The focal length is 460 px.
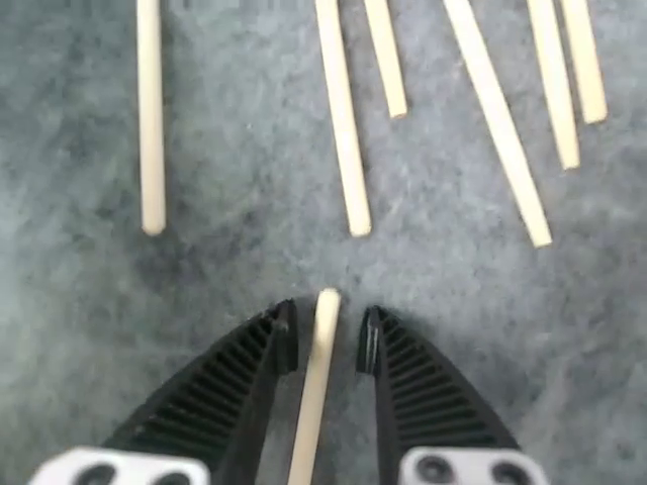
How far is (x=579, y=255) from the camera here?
124mm

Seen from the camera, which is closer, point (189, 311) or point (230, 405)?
point (230, 405)

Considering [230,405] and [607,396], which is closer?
[230,405]

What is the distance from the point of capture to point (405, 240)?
126mm

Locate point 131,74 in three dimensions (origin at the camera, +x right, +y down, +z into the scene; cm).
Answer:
(-5.2, -4.6, 13.0)

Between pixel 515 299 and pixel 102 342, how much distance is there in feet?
0.371

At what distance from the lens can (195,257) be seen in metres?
0.127

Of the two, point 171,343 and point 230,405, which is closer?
point 230,405

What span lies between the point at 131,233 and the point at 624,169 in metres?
0.136

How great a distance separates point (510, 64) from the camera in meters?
0.127

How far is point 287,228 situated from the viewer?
12.7 cm

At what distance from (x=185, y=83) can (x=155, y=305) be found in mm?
63

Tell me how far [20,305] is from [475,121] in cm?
13.6

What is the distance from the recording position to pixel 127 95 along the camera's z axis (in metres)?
0.130

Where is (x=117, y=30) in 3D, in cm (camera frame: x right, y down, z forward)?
(-5.7, -5.9, 13.1)

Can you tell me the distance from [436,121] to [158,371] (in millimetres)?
103

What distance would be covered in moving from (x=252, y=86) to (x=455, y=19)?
0.059 metres

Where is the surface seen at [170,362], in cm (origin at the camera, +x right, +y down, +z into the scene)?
(-4.0, 3.4, 12.6)

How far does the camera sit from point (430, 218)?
126 millimetres

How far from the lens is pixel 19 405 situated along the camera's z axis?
0.127 meters

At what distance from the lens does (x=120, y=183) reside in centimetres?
12.9
